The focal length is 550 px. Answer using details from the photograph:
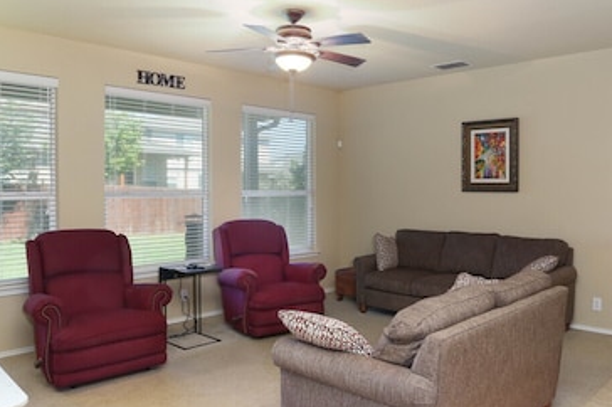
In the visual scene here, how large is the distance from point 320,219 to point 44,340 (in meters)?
3.78

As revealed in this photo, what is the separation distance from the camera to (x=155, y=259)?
18.0ft

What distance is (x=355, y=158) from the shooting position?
277 inches

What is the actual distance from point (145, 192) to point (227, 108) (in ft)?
4.18

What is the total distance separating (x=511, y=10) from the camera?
12.5 feet

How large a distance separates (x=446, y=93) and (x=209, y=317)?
353 centimetres

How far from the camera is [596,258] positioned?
4967 mm

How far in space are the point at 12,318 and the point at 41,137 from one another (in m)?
1.50

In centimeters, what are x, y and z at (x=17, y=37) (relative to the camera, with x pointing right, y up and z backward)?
(-228, 132, -455)

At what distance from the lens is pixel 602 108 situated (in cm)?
488

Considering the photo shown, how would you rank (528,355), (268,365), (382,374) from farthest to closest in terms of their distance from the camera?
(268,365), (528,355), (382,374)

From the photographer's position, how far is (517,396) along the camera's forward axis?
9.05 ft

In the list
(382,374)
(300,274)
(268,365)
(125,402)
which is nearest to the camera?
(382,374)

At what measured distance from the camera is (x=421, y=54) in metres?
5.10

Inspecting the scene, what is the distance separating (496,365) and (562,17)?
275 centimetres

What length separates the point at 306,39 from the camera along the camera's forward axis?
3.77 m

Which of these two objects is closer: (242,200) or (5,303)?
(5,303)

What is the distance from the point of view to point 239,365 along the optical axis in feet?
14.0

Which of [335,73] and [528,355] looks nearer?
[528,355]

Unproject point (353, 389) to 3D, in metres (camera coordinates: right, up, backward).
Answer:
(0.21, -0.80, -2.34)

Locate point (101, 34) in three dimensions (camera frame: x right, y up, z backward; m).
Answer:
(-1.66, 1.38, -4.63)

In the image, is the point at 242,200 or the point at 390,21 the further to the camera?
the point at 242,200

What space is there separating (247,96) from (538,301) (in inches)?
162
